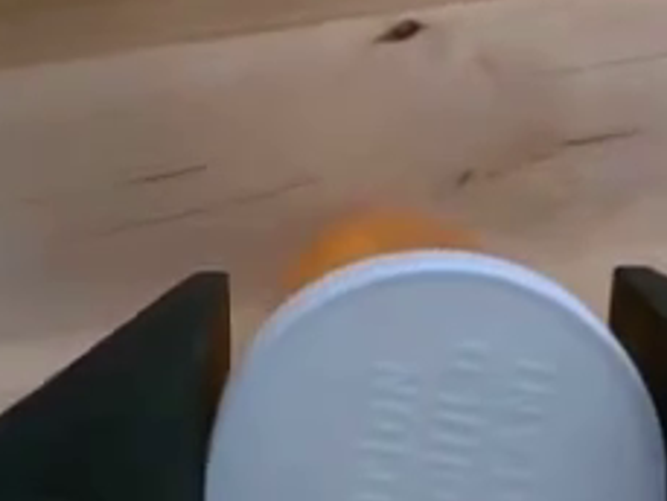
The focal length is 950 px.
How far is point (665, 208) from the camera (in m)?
0.157
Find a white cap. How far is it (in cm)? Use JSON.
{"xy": [435, 470], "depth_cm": 8.6}
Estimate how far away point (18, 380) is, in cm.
15.6
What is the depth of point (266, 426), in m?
0.086
